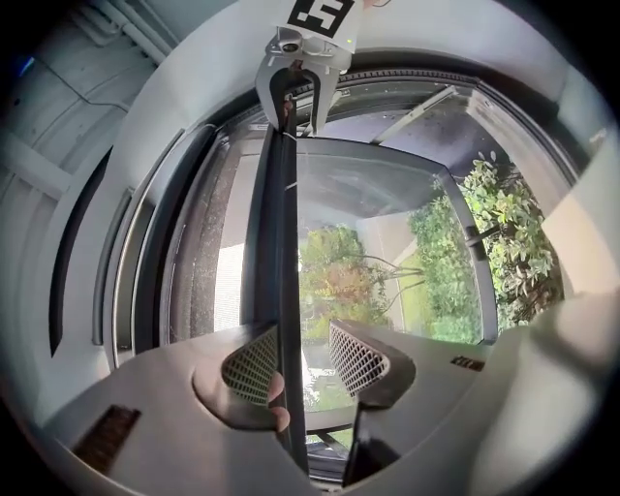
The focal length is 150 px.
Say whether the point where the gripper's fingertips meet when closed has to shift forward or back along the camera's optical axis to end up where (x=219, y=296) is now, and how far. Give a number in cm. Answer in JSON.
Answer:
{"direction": "forward", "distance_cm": 12.8}

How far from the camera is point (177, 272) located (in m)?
0.180

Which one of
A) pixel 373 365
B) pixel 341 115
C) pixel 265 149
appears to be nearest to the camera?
pixel 373 365

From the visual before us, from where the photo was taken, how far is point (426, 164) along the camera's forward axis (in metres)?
0.413

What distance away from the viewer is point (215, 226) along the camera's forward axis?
0.879ft

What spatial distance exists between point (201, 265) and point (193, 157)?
0.764ft

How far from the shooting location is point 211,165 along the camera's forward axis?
270 millimetres

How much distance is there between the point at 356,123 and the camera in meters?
0.340

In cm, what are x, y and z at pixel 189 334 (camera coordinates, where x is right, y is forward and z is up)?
(-18.7, 17.3, -13.6)

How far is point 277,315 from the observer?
0.351 ft

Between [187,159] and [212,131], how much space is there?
0.406ft

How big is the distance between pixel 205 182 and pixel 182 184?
51 mm

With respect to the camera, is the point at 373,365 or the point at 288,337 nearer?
the point at 373,365

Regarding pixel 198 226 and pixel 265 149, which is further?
pixel 198 226

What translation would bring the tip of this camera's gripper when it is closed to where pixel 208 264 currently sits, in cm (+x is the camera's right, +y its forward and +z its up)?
(-19.2, 13.0, 2.2)

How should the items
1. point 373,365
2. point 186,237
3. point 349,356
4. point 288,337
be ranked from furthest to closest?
point 186,237 → point 288,337 → point 349,356 → point 373,365

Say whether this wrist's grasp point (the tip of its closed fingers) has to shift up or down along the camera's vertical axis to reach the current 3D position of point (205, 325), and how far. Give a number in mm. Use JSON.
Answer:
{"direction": "down", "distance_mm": 80}

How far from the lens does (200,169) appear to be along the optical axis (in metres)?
0.247

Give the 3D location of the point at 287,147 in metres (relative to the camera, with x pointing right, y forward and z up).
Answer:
(-0.027, 0.164, 0.128)

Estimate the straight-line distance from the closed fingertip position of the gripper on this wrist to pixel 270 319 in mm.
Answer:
37

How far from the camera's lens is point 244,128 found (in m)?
0.311

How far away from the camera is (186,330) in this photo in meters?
0.170

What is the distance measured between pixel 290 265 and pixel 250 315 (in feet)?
0.169

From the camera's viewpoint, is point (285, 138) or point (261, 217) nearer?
point (261, 217)

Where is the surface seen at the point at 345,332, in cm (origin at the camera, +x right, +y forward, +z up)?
(2.5, 9.0, -5.8)

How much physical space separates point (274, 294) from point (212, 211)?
25.4 centimetres

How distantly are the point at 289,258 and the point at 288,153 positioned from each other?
0.428 feet
